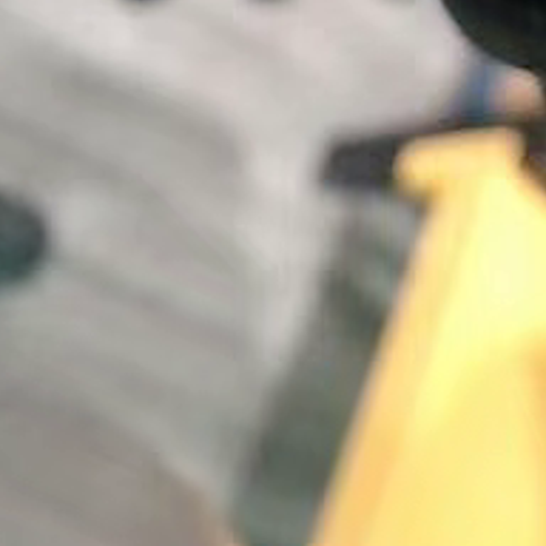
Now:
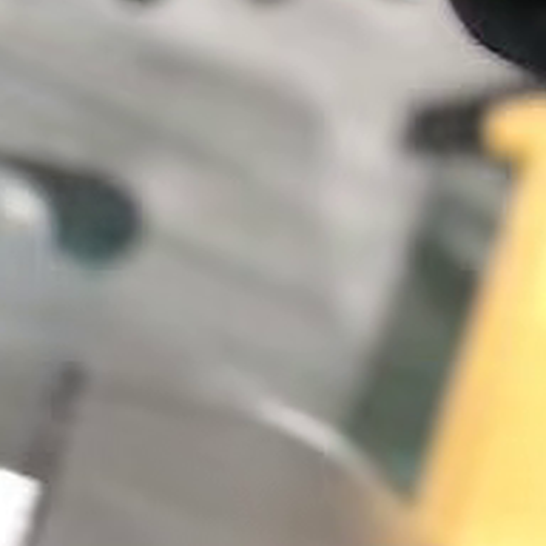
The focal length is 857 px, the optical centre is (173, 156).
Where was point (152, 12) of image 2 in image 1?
[77, 30]
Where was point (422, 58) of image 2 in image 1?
[341, 93]
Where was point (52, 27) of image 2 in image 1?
out of view
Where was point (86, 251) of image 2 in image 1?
out of view
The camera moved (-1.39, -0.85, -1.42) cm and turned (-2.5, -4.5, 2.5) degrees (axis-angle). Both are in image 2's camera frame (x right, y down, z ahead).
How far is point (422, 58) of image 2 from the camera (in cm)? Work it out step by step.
In image 1: (341, 93)
Lens distortion: small
With the camera's turn undone = (341, 93) rotated by (2.5, 4.5, -2.5) degrees = (409, 45)
Parallax in x = 409 - 422 = -13 px
Pixels from centre = 409 - 173 = 236 px
Depth = (focal length × move right - pixels from centre × move ahead) / parallax = (857 × (-1.39) - 236 × (-1.42)) / (-13) = (-1191.23 - (-335.12)) / (-13) = -856.11 / (-13) = 65.9 cm
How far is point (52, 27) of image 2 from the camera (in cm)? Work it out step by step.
In image 1: out of view, so can't triangulate
Depth by eye ≈ 55.3 cm
